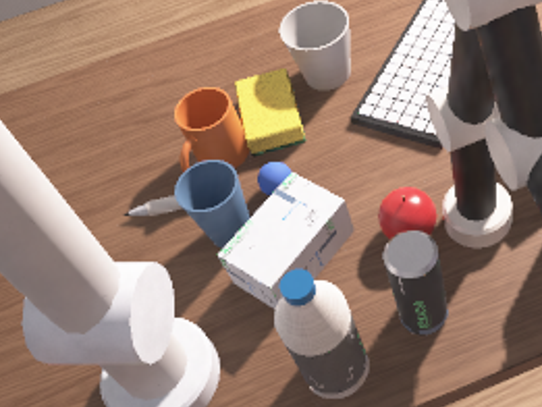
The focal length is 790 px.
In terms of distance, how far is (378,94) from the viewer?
1.027 meters

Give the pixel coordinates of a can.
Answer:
(416,281)

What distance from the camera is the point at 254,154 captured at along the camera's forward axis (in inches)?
40.75

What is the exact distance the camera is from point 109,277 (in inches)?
27.64

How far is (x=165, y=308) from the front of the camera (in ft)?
2.529

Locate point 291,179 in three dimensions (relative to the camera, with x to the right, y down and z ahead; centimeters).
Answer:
(2.6, -2.8, 91.9)

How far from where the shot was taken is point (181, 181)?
36.25 inches

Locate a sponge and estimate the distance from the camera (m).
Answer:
[268, 113], 1.030 m

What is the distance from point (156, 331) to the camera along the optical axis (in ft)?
2.473

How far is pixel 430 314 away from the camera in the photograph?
79.7 cm

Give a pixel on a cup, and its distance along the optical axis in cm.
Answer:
(318,32), 107.8 cm

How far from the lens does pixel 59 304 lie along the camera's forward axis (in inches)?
26.74
